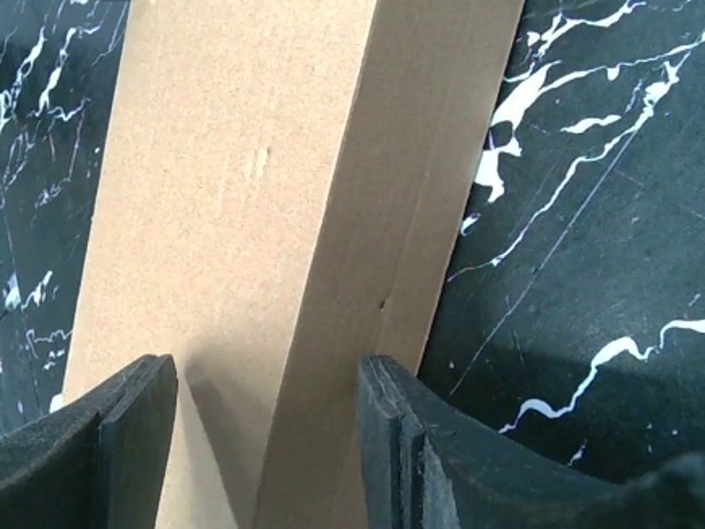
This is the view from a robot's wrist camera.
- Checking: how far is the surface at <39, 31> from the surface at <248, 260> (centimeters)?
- 29.3 centimeters
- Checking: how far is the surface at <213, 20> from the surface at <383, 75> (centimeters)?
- 5.2 centimeters
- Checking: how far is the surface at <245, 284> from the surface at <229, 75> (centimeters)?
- 5.0 centimeters
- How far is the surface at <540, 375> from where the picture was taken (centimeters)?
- 15.1 centimeters
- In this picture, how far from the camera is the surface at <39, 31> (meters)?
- 0.353 meters
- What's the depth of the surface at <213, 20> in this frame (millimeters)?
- 155 millimeters
